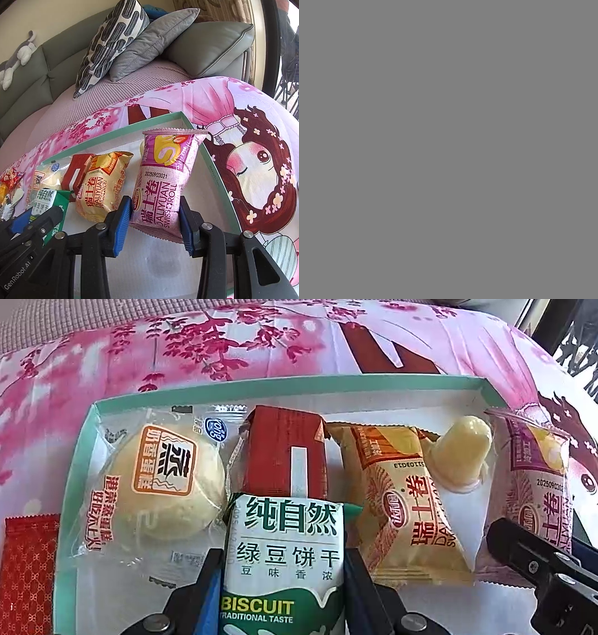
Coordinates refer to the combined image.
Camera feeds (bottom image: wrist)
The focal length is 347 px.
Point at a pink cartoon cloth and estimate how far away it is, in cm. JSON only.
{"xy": [17, 421], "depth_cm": 21.3}
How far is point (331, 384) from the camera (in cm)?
22.0
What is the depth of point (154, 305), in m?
0.32
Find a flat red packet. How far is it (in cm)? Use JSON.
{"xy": [26, 590], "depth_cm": 13.6}
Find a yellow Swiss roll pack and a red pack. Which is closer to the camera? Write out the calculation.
Yellow Swiss roll pack: at (406, 511), depth ≈ 14.2 cm
Red pack: at (285, 457), depth ≈ 17.7 cm
Comparison: 14.2 < 17.7
Closer to the camera: yellow Swiss roll pack
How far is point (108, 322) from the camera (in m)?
0.31
